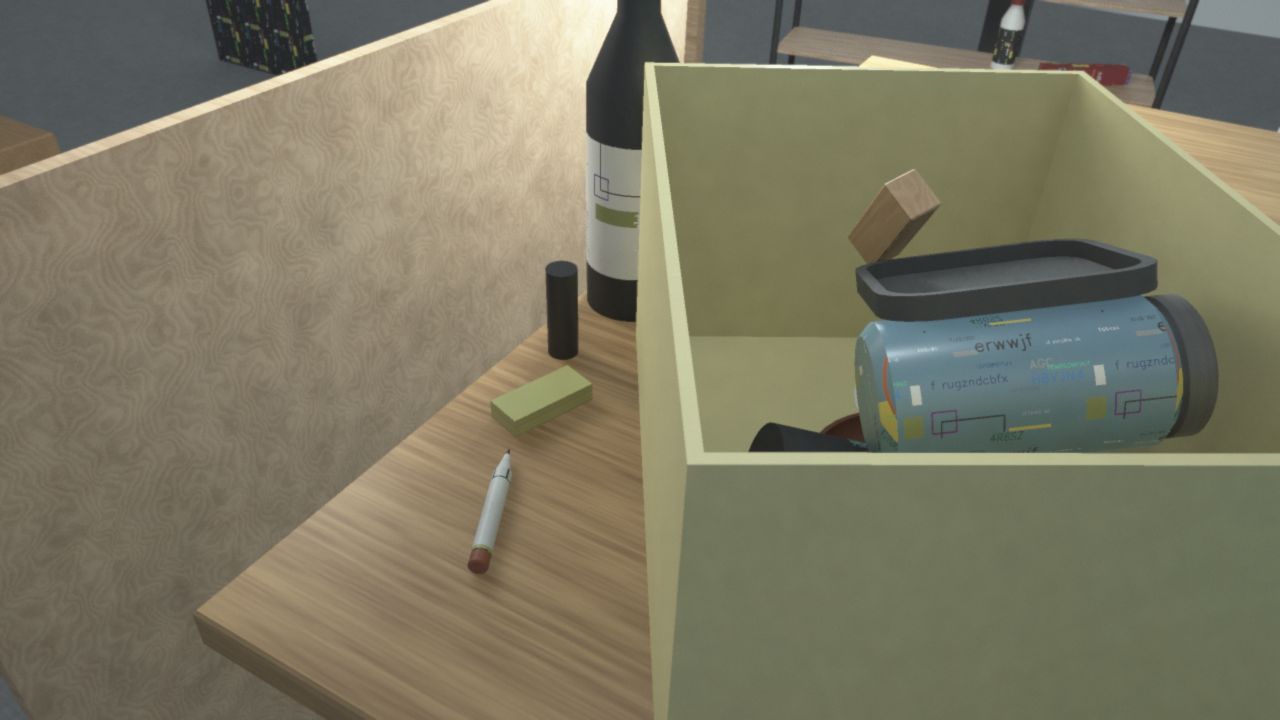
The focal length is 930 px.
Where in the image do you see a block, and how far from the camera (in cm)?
[894,217], 50.9 cm

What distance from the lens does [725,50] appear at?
3.69 m

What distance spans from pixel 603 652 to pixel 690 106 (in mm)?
361

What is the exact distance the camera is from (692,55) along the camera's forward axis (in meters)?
2.22

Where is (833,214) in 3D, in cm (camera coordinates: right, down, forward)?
(14.3, -10.7, 68.7)

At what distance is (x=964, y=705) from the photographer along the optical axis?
0.38 m

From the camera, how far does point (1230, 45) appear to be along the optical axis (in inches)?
155.30

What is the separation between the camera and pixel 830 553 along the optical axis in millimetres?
325

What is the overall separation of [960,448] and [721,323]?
0.34 metres

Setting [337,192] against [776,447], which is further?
[337,192]

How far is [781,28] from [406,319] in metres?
3.28

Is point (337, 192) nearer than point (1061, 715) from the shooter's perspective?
No

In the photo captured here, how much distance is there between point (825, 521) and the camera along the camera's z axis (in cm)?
31.6

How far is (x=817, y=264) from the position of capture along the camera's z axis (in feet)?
2.33

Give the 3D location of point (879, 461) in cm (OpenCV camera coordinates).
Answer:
(7.8, 3.3, 30.2)

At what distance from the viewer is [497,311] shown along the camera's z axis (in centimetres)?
127.4

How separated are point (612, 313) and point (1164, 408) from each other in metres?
0.44

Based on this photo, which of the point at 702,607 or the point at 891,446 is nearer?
the point at 702,607
